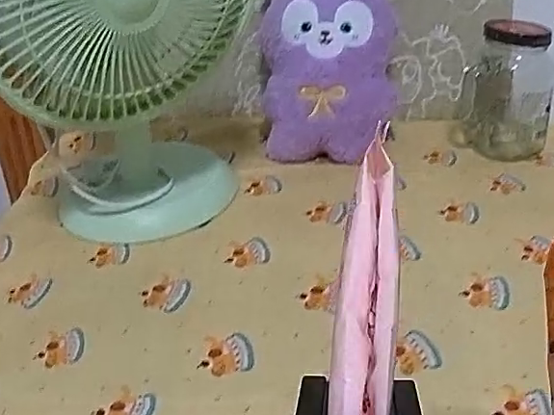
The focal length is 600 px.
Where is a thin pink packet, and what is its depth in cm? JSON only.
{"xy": [368, 273], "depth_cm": 10.7}
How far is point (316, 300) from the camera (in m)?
0.418
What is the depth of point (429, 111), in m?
0.702
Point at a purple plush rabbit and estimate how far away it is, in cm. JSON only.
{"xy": [325, 35], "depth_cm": 55.7}
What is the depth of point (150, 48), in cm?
37.4
